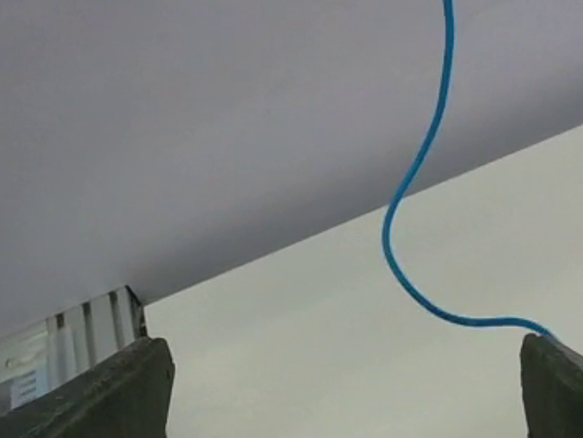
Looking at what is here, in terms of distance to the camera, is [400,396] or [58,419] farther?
[400,396]

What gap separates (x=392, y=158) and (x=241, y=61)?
0.204 metres

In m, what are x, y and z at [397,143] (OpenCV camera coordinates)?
(0.113, -0.079, 0.749)

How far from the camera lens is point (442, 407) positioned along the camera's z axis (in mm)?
552

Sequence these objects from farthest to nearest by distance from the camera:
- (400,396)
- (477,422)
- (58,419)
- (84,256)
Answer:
1. (84,256)
2. (400,396)
3. (477,422)
4. (58,419)

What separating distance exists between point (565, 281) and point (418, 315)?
0.133 m

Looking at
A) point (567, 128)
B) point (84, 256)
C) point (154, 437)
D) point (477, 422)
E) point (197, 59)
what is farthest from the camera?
point (567, 128)

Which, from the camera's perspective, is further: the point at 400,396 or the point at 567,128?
the point at 567,128

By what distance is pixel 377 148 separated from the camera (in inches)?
29.38

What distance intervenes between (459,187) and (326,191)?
0.141 metres

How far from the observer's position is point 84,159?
66.3 cm

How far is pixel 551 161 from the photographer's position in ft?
2.342

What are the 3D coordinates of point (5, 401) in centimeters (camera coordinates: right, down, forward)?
(-27.3, 17.6, 69.3)

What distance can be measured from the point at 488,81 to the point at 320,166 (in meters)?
0.197

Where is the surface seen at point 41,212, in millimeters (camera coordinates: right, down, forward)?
(-231, -5, 684)

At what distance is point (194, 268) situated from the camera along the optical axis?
2.550ft

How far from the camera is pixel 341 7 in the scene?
2.095 ft

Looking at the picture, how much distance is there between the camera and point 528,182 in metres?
0.703

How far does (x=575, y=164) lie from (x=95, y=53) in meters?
0.465

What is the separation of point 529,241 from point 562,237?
0.030 m

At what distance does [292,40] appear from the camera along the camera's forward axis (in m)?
0.646

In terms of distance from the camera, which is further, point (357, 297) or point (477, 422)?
point (357, 297)

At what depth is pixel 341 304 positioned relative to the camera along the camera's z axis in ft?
2.159
